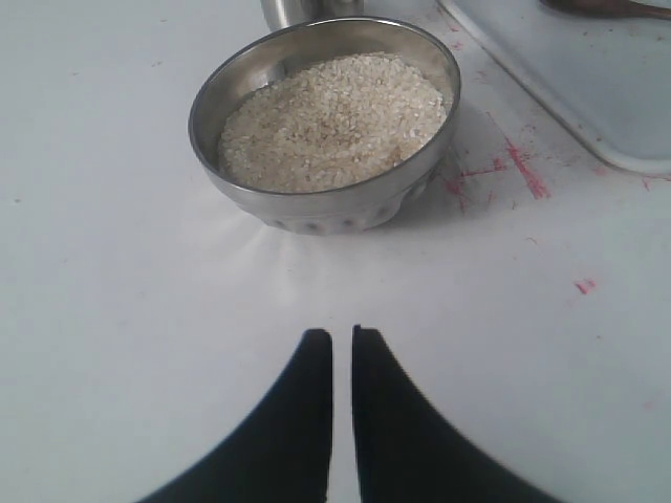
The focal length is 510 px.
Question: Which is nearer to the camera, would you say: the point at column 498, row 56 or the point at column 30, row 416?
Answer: the point at column 30, row 416

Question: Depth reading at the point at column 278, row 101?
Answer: around 0.401m

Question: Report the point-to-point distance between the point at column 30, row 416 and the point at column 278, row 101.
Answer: around 0.268m

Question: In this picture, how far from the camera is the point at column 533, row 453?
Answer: around 0.253m

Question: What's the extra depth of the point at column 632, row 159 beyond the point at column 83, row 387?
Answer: around 0.052m

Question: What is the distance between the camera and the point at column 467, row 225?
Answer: around 0.359m

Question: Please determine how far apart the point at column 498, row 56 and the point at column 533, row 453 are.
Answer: around 0.349m

